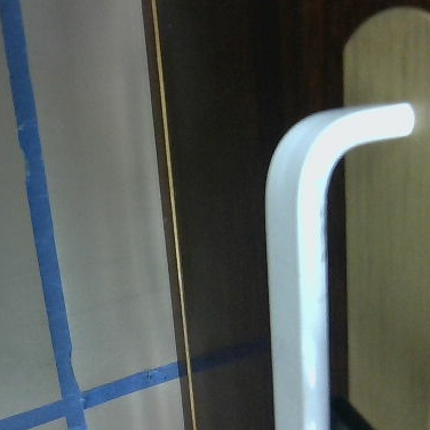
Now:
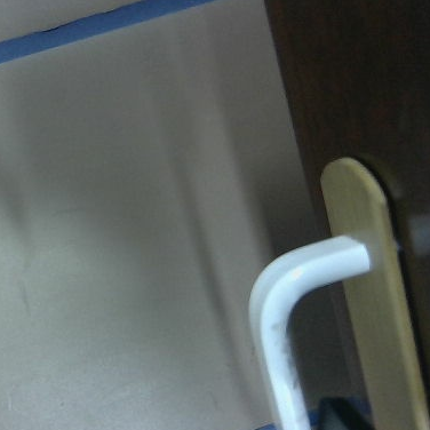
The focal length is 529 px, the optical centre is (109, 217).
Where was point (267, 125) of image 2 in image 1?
out of view
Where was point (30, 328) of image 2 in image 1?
out of view
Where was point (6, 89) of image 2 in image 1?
out of view
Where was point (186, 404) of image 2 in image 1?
out of view
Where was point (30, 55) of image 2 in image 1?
out of view
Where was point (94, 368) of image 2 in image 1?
out of view
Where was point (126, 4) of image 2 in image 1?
out of view
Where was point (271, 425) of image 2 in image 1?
out of view
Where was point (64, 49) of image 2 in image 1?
out of view
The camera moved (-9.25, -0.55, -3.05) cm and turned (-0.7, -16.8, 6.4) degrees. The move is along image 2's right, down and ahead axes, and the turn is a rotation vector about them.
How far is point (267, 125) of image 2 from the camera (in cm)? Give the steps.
Match in image 1: out of view, so can't triangulate
Depth by eye ≈ 28.0 cm
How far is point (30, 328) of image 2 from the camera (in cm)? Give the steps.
Match in image 1: out of view, so can't triangulate
Depth by eye ≈ 29.1 cm
